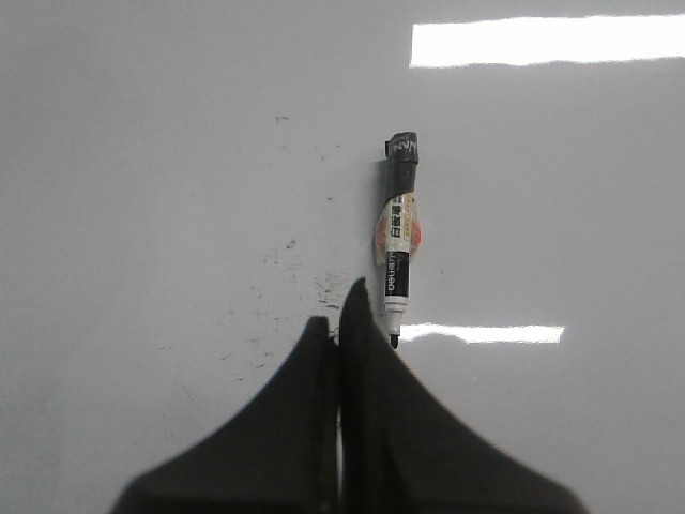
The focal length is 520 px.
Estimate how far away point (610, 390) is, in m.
0.325
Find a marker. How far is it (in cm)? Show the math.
Pixel: (398, 230)
Edge pixels: (398, 134), (398, 338)
Size in pixels = 338 - 134 = 204 px
True size ≈ 13.0 cm
Depth = focal length · true size / size in pixels = 520 · 13.0 / 204 = 33.1 cm
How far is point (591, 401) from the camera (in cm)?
32.4
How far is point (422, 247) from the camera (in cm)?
34.9
